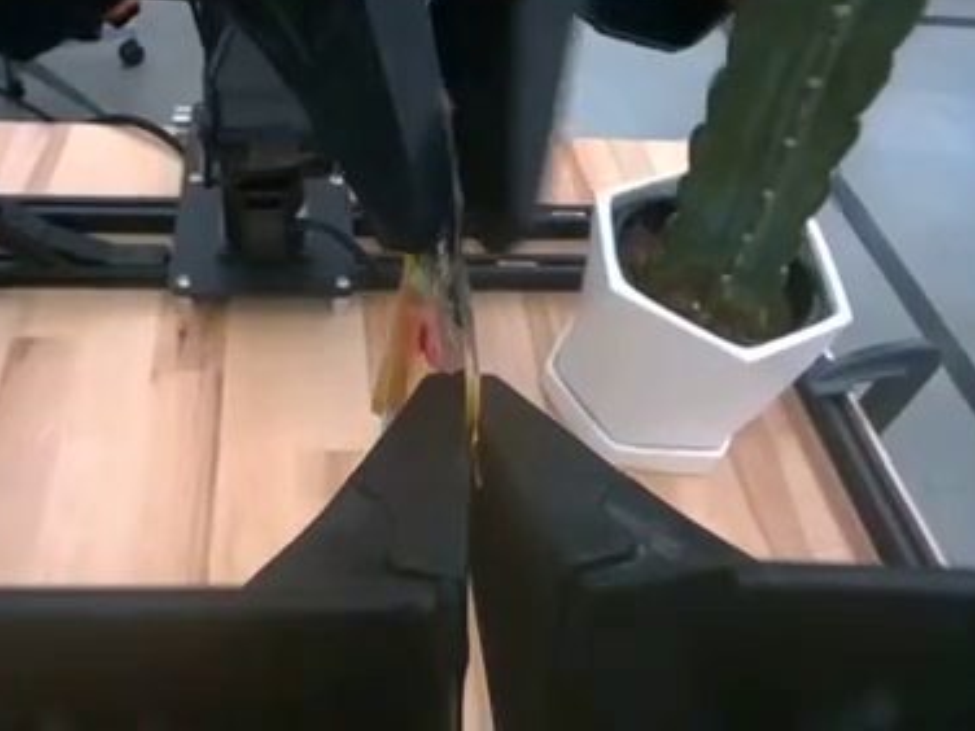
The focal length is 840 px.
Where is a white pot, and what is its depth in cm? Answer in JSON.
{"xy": [654, 390], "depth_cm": 45.8}
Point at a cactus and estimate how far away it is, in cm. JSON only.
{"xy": [828, 14], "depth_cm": 33.3}
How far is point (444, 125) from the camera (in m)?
0.123
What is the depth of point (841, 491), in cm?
51.9
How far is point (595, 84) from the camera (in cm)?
241.1
